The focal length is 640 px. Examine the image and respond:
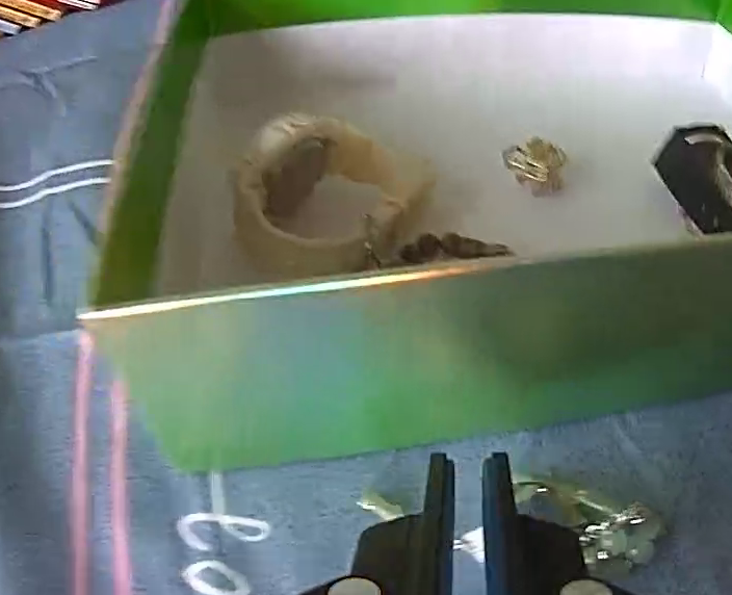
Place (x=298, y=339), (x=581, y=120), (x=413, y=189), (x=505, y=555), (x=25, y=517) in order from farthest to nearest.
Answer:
1. (x=581, y=120)
2. (x=413, y=189)
3. (x=25, y=517)
4. (x=298, y=339)
5. (x=505, y=555)

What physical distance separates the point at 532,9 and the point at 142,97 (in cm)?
19.7

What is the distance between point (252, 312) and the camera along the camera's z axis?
12.7 centimetres

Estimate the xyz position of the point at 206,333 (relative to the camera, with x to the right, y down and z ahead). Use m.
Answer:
(-0.033, 0.007, 0.130)

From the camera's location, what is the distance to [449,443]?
18.0 centimetres

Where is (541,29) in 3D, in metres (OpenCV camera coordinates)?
(0.084, -0.134, 0.290)

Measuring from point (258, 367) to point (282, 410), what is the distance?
0.062 ft

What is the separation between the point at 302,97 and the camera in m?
0.302

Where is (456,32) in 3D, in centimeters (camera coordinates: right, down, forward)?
(4.1, -12.9, 29.0)

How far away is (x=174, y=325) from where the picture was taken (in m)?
0.127

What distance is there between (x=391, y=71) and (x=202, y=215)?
0.135m

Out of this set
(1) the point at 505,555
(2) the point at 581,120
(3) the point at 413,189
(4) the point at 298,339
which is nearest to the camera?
(1) the point at 505,555

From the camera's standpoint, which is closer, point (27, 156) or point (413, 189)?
point (413, 189)

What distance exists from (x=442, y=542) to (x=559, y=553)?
0.059ft

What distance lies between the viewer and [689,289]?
138 mm

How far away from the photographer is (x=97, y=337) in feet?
0.418

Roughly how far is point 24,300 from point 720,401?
0.257 metres

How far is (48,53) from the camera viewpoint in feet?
1.219

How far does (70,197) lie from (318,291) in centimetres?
19.8

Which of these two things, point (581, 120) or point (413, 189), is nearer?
point (413, 189)

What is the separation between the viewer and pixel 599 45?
0.297 meters

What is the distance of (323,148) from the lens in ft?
0.763

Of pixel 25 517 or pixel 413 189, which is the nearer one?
pixel 25 517
